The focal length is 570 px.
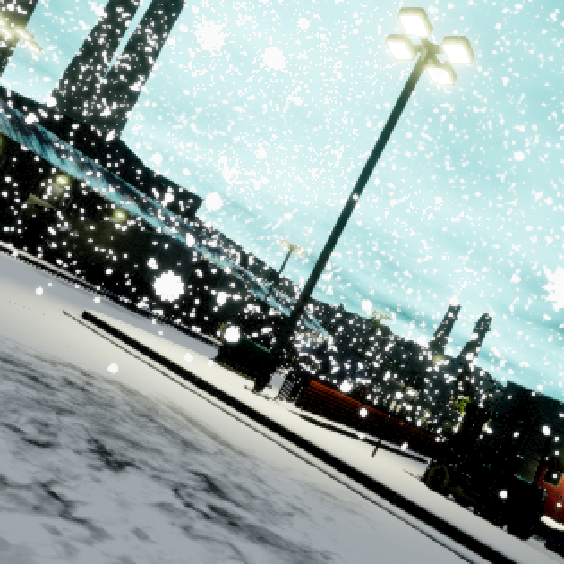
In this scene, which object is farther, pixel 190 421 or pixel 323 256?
pixel 323 256

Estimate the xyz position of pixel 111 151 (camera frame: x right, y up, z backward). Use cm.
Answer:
(-1231, 940, -4695)

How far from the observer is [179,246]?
111 feet

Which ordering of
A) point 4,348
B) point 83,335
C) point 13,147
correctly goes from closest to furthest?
point 4,348, point 83,335, point 13,147

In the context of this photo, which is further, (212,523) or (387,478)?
(387,478)

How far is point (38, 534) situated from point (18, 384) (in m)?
3.20

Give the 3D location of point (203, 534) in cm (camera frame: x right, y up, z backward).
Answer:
(-53, -176, -389)

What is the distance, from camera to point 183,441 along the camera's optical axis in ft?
21.4

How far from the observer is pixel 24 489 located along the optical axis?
11.2 feet

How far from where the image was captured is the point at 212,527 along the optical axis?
4107 millimetres

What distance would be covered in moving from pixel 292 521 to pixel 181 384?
21.2 ft

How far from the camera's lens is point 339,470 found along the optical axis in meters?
8.98

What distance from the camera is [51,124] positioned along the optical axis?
4365 centimetres

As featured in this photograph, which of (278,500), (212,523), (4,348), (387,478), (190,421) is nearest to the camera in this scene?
(212,523)

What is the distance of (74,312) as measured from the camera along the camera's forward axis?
50.3 ft

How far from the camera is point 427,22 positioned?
1437 centimetres

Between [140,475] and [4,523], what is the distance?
174 cm

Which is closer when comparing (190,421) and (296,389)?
(190,421)

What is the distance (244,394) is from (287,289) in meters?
64.8

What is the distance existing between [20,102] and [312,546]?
43.3m

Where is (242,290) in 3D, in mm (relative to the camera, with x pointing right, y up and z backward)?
(-2291, -840, -38181)

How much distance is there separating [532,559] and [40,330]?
28.3 ft

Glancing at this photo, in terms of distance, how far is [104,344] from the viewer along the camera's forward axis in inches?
479
